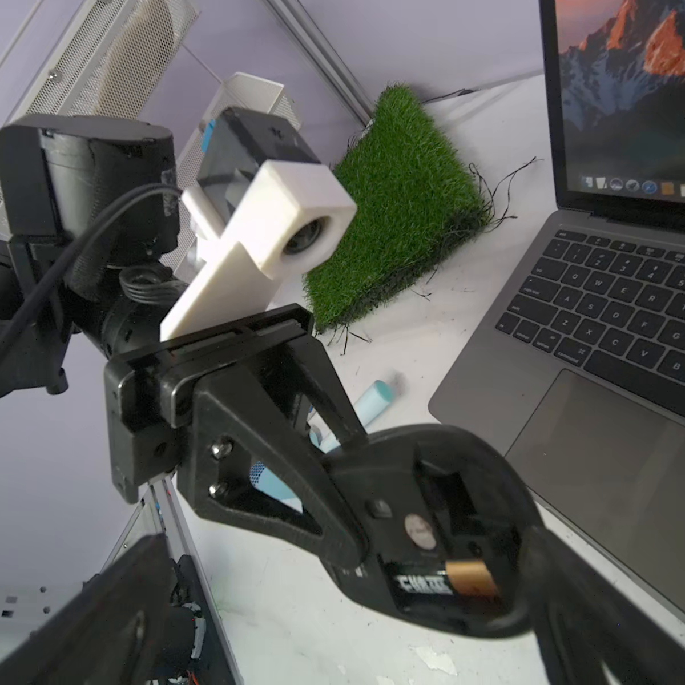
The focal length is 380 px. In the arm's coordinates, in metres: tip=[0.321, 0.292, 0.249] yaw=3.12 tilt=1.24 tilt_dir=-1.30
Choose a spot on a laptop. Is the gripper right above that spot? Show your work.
Laptop: at (672, 369)
Where the gripper would land: (427, 576)
Gap right in the picture: about 0.095 m
Gap up in the picture: about 0.121 m
Picture right, in the arm's axes = (cos(yaw), sin(yaw)) = (cos(3.12), sin(3.12)) = (-1.000, 0.022)
Picture up, in the arm's axes = (-sin(yaw), cos(yaw)) = (-0.022, -1.000)
Move = gap right * picture right + gap up * picture up = 0.095 * (-1.000, 0.022) + 0.121 * (-0.022, -1.000) = (-0.098, -0.119) m
Goal = tip + move = (0.321, 0.292) + (-0.098, -0.119) = (0.223, 0.173) m
Distance to move = sqrt((-0.098)^2 + (-0.119)^2) = 0.154 m
Lined up (within 0.02 m)? 0.154 >= 0.02, so no
